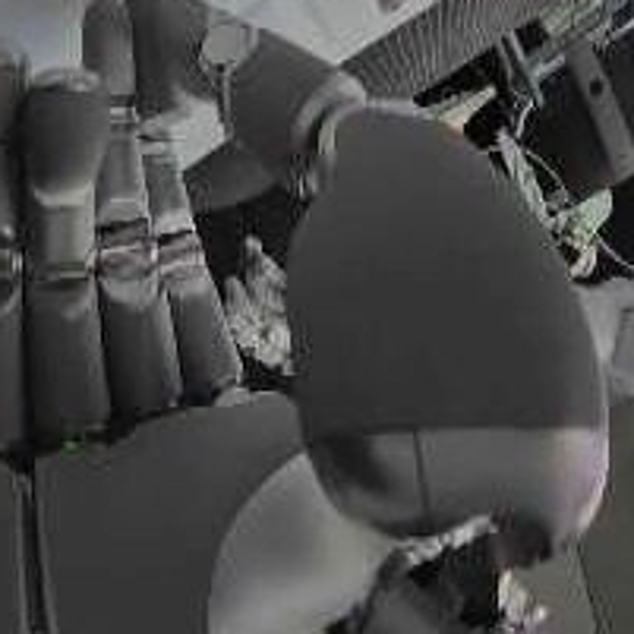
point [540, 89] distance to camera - 114.6 cm.
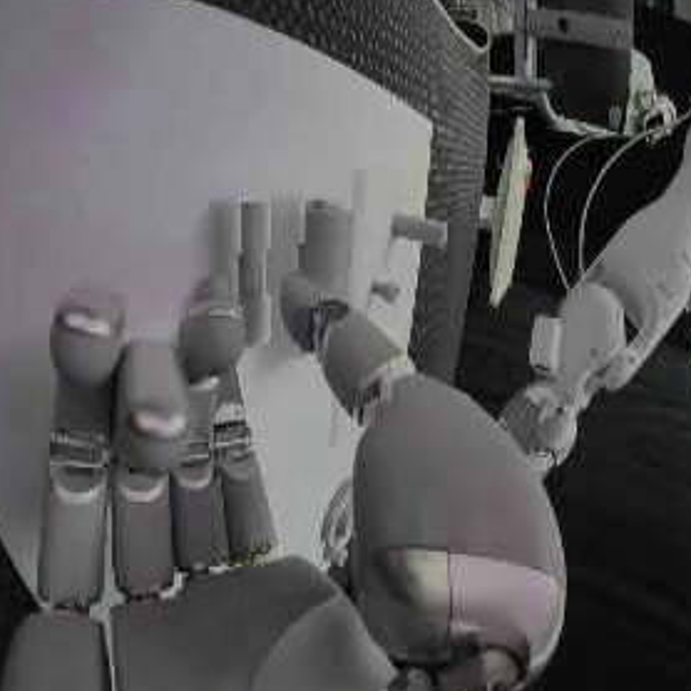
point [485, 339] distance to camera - 194.8 cm.
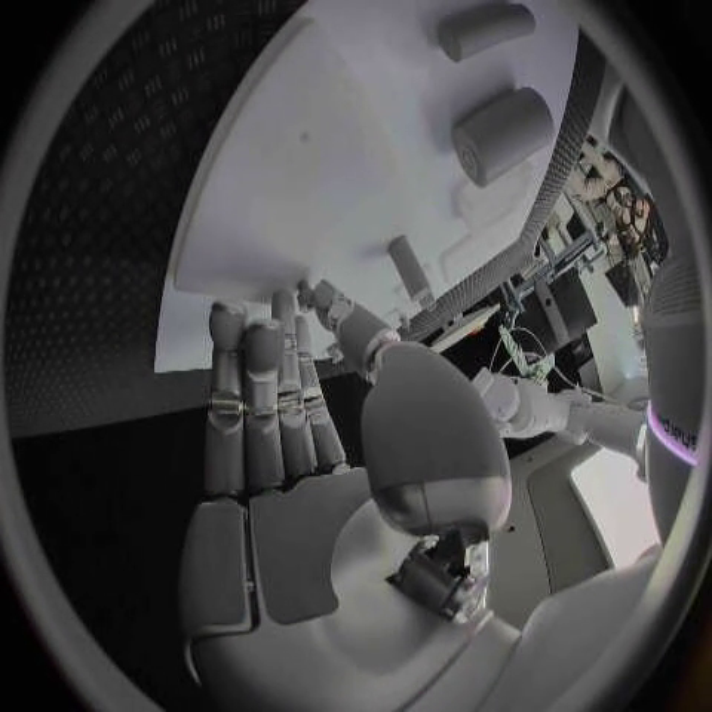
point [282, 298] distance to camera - 12.4 cm.
